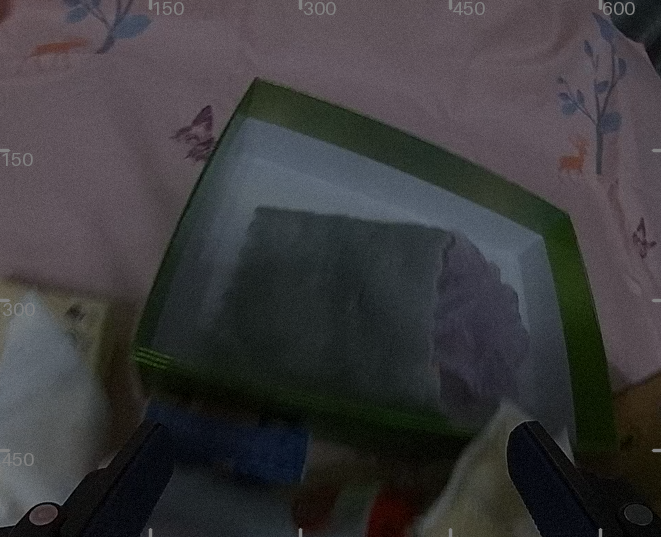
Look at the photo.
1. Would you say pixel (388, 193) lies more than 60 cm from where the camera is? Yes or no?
No
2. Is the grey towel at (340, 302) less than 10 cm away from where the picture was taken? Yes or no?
No
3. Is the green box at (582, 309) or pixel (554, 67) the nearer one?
The green box at (582, 309), it seems.
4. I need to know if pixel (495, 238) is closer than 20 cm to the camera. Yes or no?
No
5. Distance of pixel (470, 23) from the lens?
41.2 cm, roughly.
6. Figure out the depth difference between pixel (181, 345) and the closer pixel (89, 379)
About 6.5 cm.
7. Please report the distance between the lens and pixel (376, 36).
Its depth is about 40.0 cm.
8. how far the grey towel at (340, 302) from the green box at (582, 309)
They're about 18.1 cm apart.
